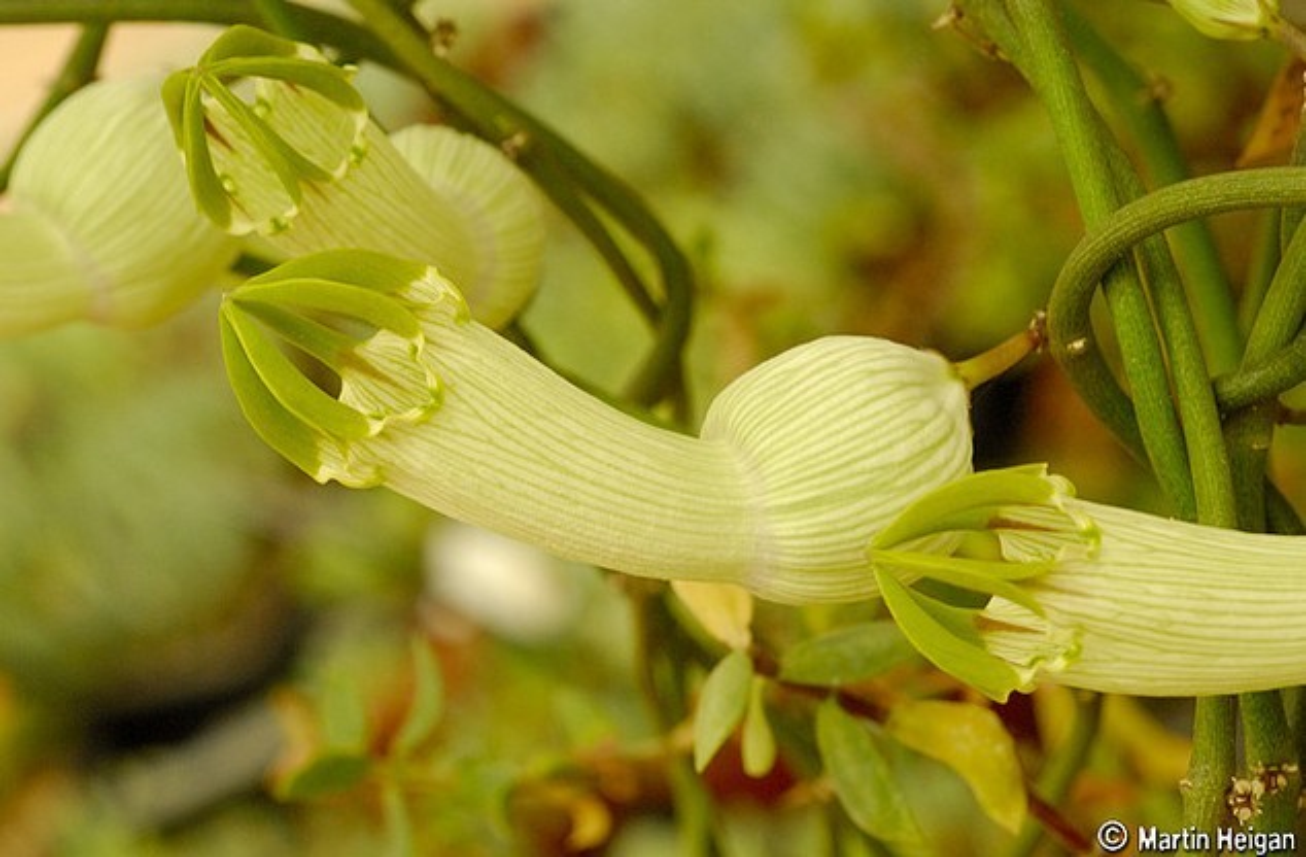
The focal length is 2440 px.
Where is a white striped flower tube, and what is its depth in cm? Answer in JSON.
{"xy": [581, 450], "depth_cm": 18.4}
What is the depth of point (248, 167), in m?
0.197
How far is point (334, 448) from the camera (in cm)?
18.1
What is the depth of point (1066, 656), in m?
0.172
